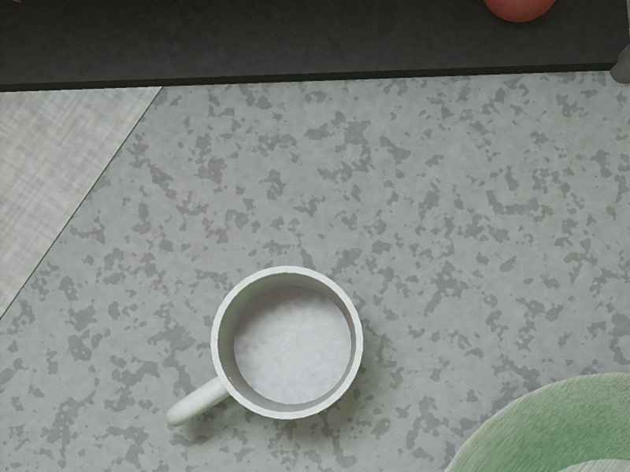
Camera-to-mug at pixel (279, 347) range? I need it in metres. Just the number.
0.472
How far off is the spot at (219, 370) from whoever took this picture? I need it in metres. Just the number.
0.397
Estimate, in the real 3D scene, the distance from the spot at (304, 2) to the mug at pixel (279, 347). I need it in metres. Just the number.
0.194
Give me the depth of the spot at (296, 279). I need it in metres. Just the number.
0.438
What's the z-distance of the spot at (304, 2) from the camera? I need it in metres. Just the number.
0.488
distance camera the spot at (482, 8)
I need it in metres. Just the number.
0.486
Quick one: depth of the spot at (484, 66)? I need it in metres. Just the number.
0.481
What depth would a depth sensor at the camera report for the spot at (628, 215)? I need it in metres. Just the number.
0.485
